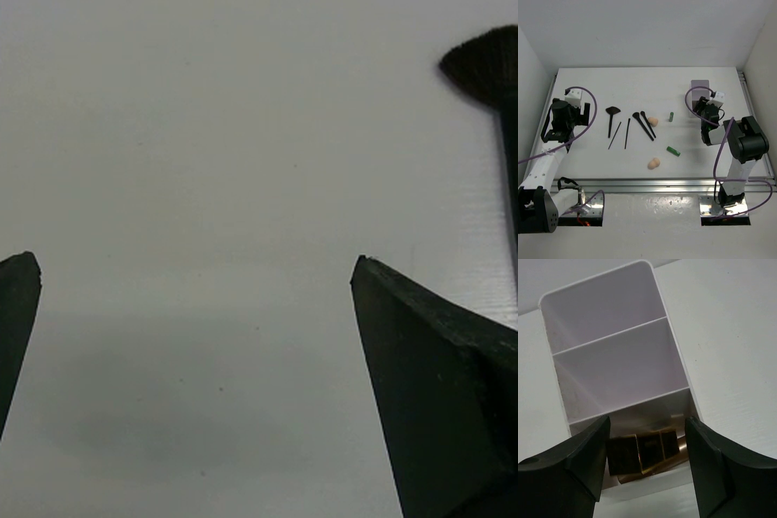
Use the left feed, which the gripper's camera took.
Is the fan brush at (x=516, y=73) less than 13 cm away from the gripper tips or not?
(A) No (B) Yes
(A) No
